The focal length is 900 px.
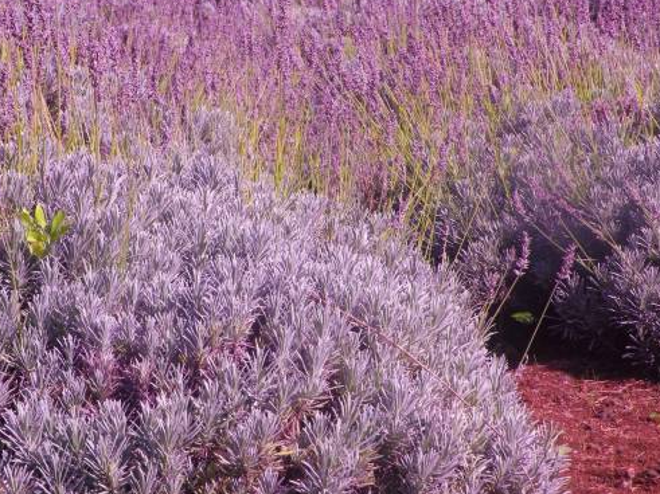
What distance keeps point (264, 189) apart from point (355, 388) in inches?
65.0

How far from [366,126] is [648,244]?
6.11 feet

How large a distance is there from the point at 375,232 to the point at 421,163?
1179mm

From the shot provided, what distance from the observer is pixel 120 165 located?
362cm

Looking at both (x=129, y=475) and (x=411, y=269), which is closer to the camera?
(x=129, y=475)

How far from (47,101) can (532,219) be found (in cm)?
292

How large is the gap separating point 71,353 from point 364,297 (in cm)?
86

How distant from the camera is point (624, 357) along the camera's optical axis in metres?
3.81

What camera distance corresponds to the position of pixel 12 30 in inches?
153

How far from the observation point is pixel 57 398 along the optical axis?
2.30 meters

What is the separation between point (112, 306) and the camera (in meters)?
2.59

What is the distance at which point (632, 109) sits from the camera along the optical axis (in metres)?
5.08

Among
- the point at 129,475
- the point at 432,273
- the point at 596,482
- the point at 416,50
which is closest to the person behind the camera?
the point at 129,475

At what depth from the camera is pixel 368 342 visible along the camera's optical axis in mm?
2629

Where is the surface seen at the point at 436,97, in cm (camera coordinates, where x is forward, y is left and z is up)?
(515, -61, 86)

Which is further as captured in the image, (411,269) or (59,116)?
(59,116)

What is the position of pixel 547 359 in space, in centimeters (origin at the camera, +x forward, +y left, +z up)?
(399, -96, -49)

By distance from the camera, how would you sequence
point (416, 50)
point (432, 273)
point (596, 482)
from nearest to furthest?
1. point (596, 482)
2. point (432, 273)
3. point (416, 50)

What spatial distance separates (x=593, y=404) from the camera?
3546 millimetres

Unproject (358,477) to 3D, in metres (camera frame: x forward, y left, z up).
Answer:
(2.18, -0.07, -0.55)

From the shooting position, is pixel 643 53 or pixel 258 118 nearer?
pixel 258 118

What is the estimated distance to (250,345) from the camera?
97.7 inches

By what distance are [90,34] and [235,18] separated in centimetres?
218
